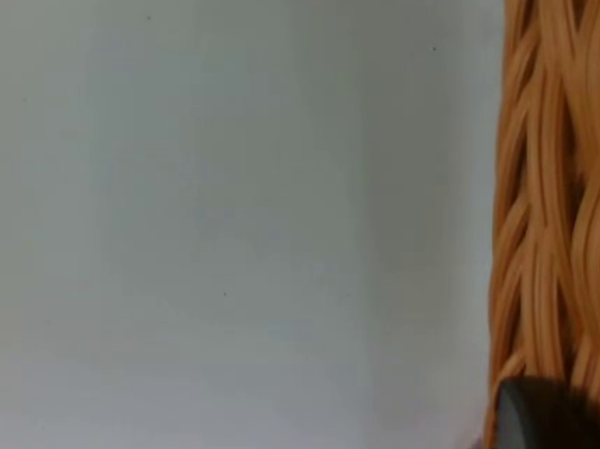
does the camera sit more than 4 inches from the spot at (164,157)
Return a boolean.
true
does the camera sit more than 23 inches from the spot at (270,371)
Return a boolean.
false
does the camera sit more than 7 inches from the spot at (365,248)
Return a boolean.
true
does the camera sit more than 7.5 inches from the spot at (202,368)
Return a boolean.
true
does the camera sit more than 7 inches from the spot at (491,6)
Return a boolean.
true
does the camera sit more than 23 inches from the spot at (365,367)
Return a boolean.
false
